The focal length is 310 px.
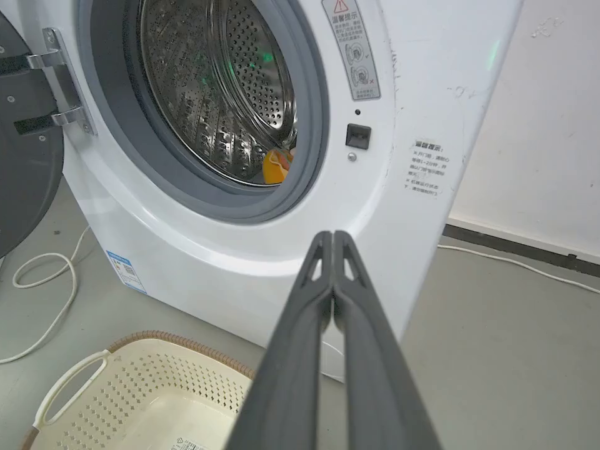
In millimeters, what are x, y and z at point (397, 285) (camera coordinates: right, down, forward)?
(111, 69, 341)

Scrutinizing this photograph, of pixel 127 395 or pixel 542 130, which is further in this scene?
pixel 542 130

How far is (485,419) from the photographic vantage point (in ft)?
1.677

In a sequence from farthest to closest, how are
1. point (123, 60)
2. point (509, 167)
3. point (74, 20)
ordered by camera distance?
point (509, 167)
point (123, 60)
point (74, 20)

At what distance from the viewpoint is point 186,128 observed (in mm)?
538

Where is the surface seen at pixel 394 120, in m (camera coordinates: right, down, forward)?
(0.081, -0.090, 0.258)

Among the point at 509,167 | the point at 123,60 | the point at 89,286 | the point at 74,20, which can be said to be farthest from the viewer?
the point at 89,286

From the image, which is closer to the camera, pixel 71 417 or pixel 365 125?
pixel 365 125

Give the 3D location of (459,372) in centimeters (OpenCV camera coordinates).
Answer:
(31.3, 29.2, 57.6)

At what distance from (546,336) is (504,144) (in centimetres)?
44.2

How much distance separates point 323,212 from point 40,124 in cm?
40.0

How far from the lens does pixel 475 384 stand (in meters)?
0.558

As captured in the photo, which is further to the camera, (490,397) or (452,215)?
(452,215)

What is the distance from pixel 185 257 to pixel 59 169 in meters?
0.219

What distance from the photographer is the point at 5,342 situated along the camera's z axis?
0.662 metres

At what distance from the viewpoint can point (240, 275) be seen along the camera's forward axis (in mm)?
475

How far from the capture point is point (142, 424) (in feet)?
1.739

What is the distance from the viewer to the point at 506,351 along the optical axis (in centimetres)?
60.3

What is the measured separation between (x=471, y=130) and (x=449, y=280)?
2.061ft

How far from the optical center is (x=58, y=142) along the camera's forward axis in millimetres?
449

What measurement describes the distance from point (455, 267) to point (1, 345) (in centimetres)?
105.5

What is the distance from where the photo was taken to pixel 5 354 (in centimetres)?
64.1

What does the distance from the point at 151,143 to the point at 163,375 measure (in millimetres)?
391
